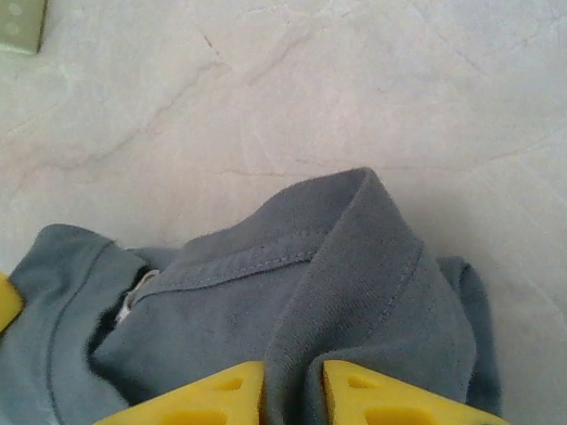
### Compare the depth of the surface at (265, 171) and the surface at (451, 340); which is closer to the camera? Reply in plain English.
That would be the surface at (451, 340).

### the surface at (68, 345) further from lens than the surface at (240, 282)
Yes.

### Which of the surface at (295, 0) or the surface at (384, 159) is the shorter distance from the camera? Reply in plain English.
Going with the surface at (384, 159).

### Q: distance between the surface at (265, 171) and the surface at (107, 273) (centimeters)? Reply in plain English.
8.8 centimeters or so.

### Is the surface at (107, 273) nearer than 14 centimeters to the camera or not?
No.

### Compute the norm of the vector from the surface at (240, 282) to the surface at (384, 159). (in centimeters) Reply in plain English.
Somewhere around 8.0 centimeters.

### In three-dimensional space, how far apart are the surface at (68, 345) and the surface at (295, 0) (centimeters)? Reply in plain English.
~18.0 centimeters

